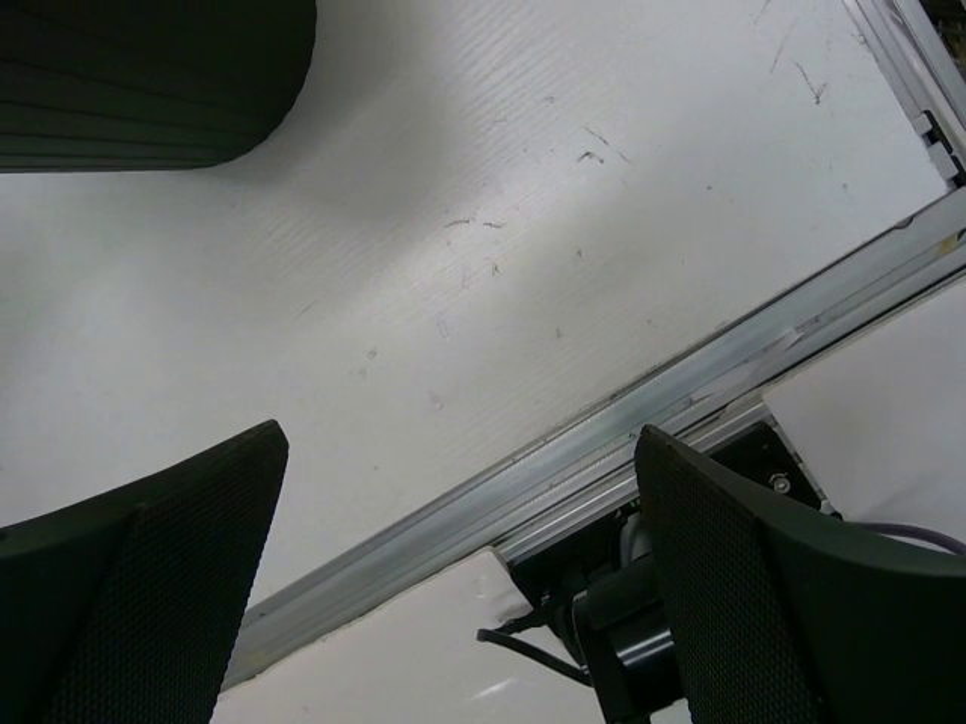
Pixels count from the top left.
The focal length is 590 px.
**The tall black bin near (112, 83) sits on which side of the fingers, left or right? Use a full sentence.**
The tall black bin lies to the gripper's left.

**how far ahead along the gripper direction is the tall black bin
Roughly is fine. Use a full sentence.**
The tall black bin lies ahead of the gripper tips, along the gripper axis, by 14 cm.

